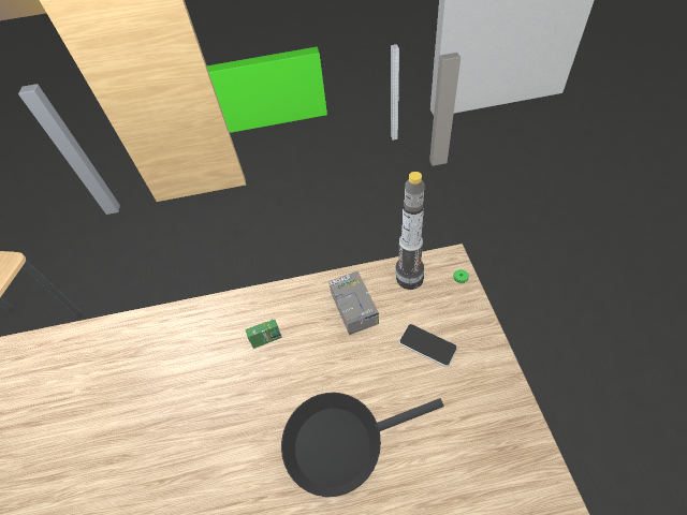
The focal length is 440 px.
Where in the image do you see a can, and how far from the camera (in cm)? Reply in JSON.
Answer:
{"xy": [411, 226], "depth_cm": 115.1}

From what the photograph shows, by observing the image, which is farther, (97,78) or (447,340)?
(97,78)

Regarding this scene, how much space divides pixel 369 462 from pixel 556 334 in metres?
1.199

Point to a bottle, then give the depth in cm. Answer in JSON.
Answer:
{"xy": [413, 192], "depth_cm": 106.0}

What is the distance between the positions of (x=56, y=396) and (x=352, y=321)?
855 millimetres

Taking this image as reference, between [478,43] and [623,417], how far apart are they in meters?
2.054

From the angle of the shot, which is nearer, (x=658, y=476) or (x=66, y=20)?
(x=658, y=476)

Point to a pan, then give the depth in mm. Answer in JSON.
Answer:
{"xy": [336, 442], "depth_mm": 1096}

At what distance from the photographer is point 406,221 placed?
114.6 centimetres

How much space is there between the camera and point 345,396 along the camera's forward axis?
3.698ft

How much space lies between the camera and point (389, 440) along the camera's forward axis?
1.093 metres

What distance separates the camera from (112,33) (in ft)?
6.115

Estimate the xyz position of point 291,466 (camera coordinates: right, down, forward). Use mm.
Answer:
(-123, 495, 1048)

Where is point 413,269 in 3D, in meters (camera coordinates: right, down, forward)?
(0.204, 0.036, 1.285)

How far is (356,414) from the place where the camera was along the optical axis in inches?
44.42

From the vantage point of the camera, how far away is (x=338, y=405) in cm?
114.3

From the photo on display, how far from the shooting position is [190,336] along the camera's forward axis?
51.99 inches

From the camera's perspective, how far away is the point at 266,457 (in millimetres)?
1091

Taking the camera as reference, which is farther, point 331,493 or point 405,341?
point 405,341

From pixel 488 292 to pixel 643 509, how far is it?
37.06 inches
